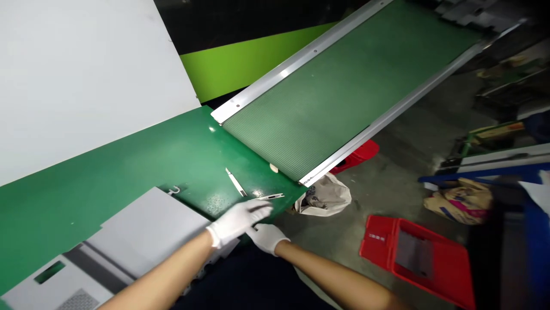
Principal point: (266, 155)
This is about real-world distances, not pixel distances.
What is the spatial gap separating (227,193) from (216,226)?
0.25 m

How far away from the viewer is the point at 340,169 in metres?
1.33

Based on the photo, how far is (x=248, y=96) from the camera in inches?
20.35

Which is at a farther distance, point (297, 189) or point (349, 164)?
point (349, 164)

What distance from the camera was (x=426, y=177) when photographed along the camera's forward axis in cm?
187.4

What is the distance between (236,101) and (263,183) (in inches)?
17.09

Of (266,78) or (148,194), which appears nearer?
(148,194)

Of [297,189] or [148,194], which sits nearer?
[148,194]

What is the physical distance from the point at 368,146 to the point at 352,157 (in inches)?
7.66

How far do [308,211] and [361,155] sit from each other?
0.78 metres

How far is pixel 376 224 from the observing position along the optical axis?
129.9cm

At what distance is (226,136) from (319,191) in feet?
2.97

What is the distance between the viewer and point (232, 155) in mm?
599

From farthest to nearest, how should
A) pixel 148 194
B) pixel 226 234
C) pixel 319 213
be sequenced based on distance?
pixel 319 213 → pixel 148 194 → pixel 226 234

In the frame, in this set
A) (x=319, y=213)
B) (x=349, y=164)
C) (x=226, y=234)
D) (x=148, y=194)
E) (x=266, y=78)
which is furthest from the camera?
(x=349, y=164)

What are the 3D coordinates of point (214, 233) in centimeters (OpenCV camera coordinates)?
(-9.7, 19.2, 25.4)

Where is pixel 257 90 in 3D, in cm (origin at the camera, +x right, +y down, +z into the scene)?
(-3.5, -33.0, 51.7)

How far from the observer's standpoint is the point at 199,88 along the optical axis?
60.0cm

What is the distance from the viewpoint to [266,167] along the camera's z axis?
1.944 ft

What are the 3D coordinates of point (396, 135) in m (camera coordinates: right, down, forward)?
(1.810, -0.379, 1.910)

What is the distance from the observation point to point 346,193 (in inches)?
32.53

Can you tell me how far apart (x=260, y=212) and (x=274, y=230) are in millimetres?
148

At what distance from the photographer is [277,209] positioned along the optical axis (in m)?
0.52
